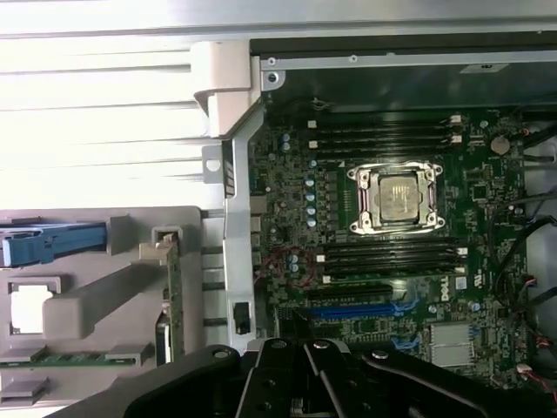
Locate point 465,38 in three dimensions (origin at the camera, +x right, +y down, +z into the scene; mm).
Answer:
(114, -106, 206)

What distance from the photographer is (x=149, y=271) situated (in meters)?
0.37

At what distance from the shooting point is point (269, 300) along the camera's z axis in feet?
1.18

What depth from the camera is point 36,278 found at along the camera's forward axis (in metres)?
0.35

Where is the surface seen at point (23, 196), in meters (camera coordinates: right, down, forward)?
(-0.276, -0.018, 0.368)

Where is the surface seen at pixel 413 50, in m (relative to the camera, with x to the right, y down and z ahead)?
(0.083, -0.099, 0.207)

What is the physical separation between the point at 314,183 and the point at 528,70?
0.20m

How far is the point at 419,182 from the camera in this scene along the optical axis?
0.35m

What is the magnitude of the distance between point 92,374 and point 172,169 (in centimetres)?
23.9

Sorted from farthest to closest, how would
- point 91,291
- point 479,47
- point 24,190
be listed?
point 24,190
point 91,291
point 479,47

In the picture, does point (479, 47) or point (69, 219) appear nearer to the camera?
point (479, 47)

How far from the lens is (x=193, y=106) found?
0.37 meters

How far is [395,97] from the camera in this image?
0.31 m

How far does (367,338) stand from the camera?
363mm

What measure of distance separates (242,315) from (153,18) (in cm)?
33.1

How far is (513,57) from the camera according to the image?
0.21 m

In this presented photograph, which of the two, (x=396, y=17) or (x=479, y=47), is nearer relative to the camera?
(x=479, y=47)

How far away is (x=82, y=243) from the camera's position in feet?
0.95

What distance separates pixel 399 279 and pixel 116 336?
0.31 metres

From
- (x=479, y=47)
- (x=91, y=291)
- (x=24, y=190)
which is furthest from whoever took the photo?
(x=24, y=190)

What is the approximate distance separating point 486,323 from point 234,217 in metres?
0.32

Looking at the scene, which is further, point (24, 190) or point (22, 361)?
point (24, 190)

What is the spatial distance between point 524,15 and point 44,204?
0.56 m
